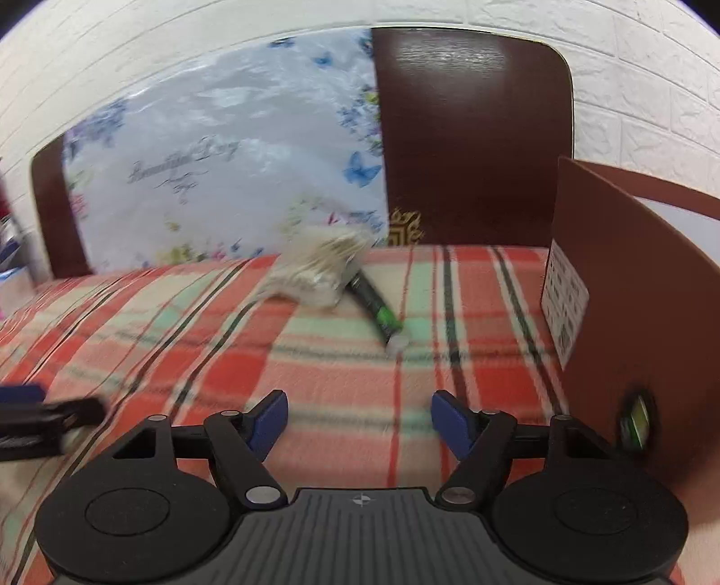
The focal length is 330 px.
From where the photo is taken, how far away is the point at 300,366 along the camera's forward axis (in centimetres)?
18.9

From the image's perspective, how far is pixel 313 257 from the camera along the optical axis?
0.795 feet

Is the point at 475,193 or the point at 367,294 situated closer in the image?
the point at 367,294

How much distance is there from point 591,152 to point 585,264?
0.901ft

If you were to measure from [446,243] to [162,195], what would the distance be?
34.6 cm

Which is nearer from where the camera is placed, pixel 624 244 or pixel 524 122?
pixel 624 244

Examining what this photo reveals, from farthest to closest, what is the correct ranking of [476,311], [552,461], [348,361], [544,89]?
[544,89] → [476,311] → [348,361] → [552,461]

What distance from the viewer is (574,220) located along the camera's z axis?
0.146m

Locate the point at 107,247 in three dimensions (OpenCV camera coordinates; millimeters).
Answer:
(-388, -108, 384)

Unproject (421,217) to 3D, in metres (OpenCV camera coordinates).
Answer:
(0.058, -0.106, 0.334)

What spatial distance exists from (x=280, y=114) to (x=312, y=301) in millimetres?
212

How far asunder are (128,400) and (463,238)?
334 mm

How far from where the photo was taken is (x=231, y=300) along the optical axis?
0.260 meters

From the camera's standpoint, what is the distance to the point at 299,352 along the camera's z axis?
200 millimetres

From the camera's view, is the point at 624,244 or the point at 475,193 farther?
the point at 475,193

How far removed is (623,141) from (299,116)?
0.380 meters

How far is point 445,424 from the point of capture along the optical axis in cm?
12.9

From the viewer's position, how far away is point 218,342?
211 millimetres

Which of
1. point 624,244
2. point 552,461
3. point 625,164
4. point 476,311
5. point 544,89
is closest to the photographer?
point 552,461

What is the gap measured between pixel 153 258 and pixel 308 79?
305 millimetres

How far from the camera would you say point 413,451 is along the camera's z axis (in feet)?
0.450

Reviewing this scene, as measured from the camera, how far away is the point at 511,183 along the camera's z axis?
30.1cm

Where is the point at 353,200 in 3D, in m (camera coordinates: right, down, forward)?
(-0.012, -0.123, 0.331)
